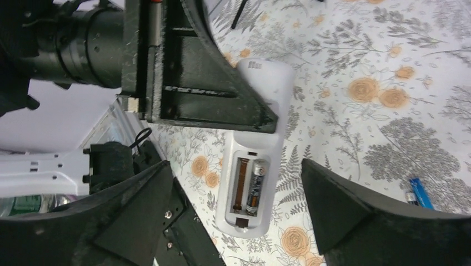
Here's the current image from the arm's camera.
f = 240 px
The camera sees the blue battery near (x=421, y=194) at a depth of 27cm.
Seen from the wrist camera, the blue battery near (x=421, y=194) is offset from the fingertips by 21cm right.
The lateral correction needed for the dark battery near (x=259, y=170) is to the right.
